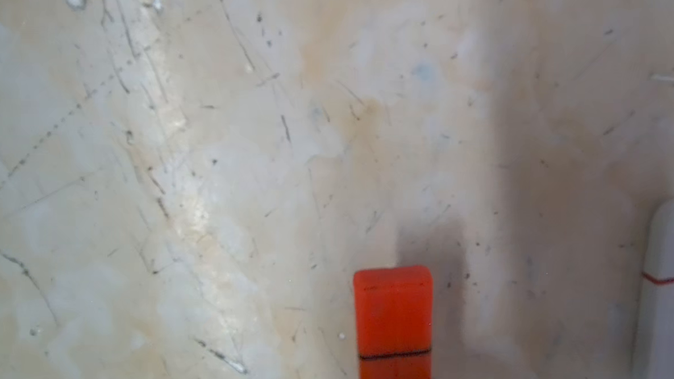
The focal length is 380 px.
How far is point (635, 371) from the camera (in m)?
0.12
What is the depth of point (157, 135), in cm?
9.9
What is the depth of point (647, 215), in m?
0.12
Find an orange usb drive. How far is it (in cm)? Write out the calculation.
Position in the image: (393, 294)
Edge pixels: (360, 376), (430, 372)
Apparent size = sqrt((430 - 360)^2 + (376 - 372)^2) = 70 px
Real size ≈ 1.6 cm
Depth = focal length * real size / apparent size = 380 * 1.6 / 70 = 8.7 cm
